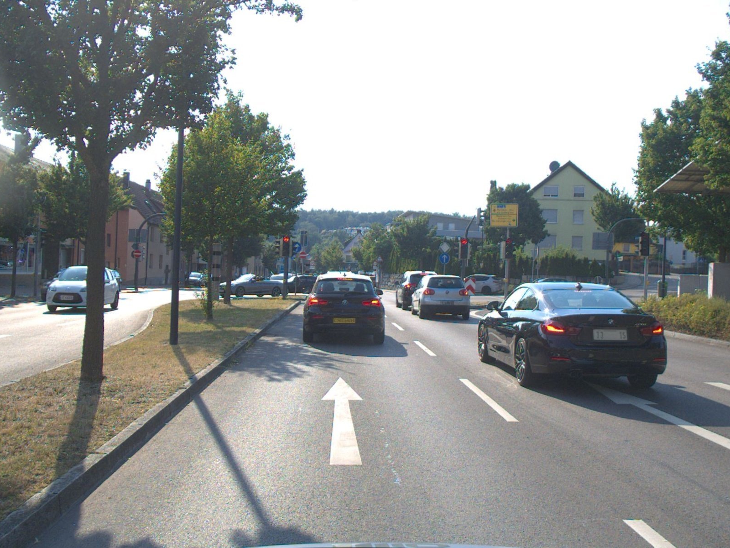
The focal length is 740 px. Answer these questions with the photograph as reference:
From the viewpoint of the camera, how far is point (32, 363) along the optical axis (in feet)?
36.8

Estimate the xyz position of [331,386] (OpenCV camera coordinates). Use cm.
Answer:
(-45, 142, 975)

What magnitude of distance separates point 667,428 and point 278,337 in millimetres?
10652

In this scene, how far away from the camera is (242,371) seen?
11.1 meters

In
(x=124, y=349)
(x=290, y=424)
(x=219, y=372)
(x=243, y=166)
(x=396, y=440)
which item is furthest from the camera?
(x=243, y=166)

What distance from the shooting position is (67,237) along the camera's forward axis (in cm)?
4443

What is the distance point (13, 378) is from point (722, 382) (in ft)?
32.2

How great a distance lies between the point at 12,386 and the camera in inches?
332

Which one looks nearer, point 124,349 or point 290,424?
point 290,424

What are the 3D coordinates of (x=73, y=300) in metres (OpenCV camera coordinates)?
(-10.07, 0.88, 25.26)

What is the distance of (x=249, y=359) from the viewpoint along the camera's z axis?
500 inches

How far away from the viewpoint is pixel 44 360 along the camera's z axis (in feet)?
38.3

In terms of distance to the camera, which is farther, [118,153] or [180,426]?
[118,153]

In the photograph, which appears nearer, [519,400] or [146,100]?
[146,100]

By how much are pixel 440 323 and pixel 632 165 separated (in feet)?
32.1

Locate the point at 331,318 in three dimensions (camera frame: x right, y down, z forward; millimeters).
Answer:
(-671, 871, 14936)

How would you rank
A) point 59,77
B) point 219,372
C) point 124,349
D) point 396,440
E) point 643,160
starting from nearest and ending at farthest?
point 396,440, point 59,77, point 219,372, point 124,349, point 643,160

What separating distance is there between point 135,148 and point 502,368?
22.1 ft

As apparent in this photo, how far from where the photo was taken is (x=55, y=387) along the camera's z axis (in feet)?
25.8

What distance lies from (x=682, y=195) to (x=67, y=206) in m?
34.6

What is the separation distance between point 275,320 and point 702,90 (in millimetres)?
12446

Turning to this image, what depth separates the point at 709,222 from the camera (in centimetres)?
2650

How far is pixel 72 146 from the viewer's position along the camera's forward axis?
26.4ft
